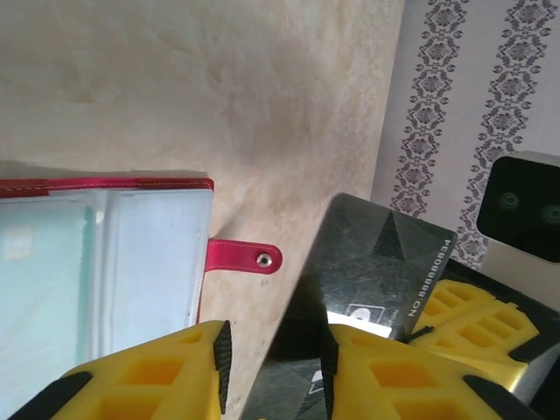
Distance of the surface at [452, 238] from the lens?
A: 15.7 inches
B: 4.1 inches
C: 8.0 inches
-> B
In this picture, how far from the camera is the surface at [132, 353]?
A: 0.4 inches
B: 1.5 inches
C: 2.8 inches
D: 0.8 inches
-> C
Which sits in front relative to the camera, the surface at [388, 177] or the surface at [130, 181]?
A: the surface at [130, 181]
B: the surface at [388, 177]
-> A
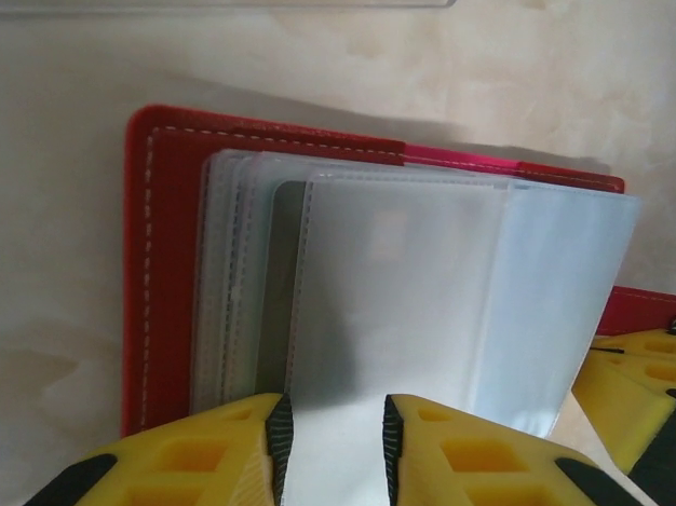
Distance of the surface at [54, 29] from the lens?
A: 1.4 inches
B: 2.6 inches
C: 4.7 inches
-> B
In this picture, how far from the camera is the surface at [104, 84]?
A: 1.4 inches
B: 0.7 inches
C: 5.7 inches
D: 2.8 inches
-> D
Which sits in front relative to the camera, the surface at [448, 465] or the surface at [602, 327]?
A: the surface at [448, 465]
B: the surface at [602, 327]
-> A
